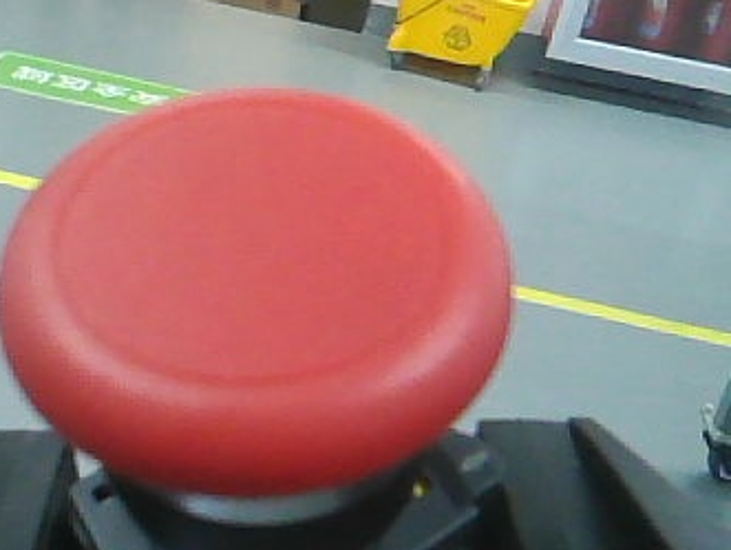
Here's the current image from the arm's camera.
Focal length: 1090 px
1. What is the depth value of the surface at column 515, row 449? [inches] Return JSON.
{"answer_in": 4.5}
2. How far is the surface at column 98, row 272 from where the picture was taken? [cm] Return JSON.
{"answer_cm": 8.5}
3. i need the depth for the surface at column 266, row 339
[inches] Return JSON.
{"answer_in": 3.3}
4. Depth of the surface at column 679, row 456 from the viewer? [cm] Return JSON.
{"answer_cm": 195.4}
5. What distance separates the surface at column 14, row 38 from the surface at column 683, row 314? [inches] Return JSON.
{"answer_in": 78.1}
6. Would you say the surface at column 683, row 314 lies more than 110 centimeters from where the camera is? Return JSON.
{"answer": true}
